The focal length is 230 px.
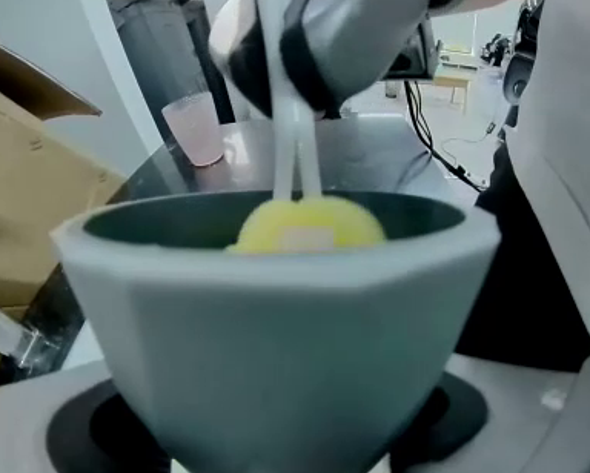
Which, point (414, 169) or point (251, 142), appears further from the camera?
point (251, 142)

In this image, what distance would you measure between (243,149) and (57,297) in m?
0.352

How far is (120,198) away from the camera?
0.321 meters

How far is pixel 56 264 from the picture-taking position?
0.749 ft

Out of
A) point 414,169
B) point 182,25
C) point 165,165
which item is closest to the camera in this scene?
point 414,169

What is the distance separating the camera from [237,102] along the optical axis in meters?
1.290

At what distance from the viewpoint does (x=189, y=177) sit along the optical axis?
13.13 inches

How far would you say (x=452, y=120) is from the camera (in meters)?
2.449

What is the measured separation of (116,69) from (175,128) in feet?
1.641

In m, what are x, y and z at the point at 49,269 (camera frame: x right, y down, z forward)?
(-0.337, 0.048, 0.218)

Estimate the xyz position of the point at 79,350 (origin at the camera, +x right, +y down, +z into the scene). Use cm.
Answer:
(-21.7, 12.0, 16.4)

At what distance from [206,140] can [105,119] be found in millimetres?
552

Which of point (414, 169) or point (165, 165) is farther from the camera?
point (165, 165)

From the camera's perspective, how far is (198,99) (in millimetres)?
320

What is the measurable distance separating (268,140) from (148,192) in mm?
220

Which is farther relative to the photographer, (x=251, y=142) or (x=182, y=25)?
(x=182, y=25)

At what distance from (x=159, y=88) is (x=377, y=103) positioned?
2911 millimetres

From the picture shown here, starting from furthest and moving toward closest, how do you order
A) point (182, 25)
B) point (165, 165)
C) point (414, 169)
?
point (182, 25) → point (165, 165) → point (414, 169)

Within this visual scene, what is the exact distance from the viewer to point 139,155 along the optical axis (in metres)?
0.644

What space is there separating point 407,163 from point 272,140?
0.719 feet

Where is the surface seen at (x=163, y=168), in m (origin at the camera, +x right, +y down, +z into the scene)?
(-0.236, -0.126, 0.370)

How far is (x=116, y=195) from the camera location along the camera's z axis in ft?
1.087

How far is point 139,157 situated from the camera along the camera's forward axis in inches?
25.45
